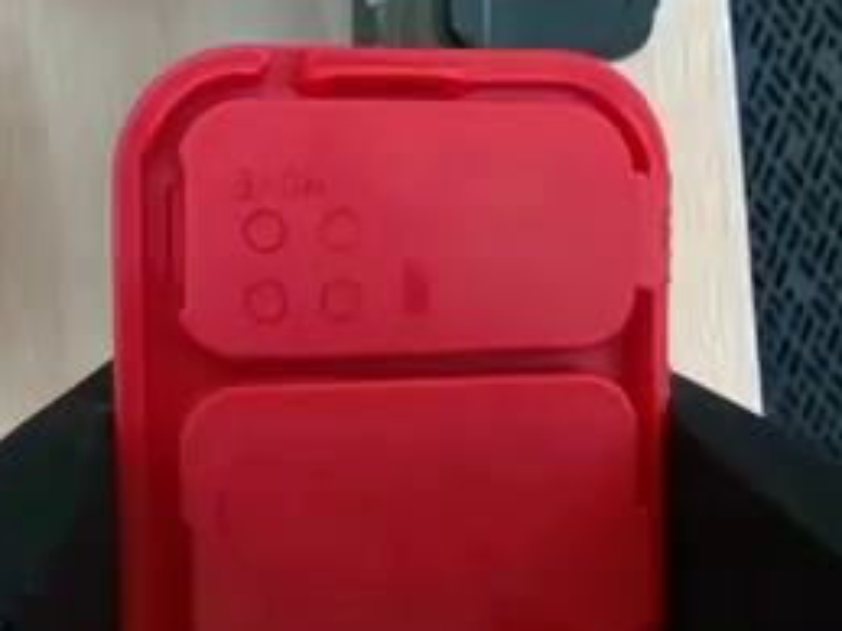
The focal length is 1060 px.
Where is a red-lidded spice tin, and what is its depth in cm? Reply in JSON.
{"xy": [394, 414], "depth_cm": 8.4}
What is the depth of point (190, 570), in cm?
8.3
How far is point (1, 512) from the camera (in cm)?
7.0
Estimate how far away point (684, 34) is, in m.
0.229
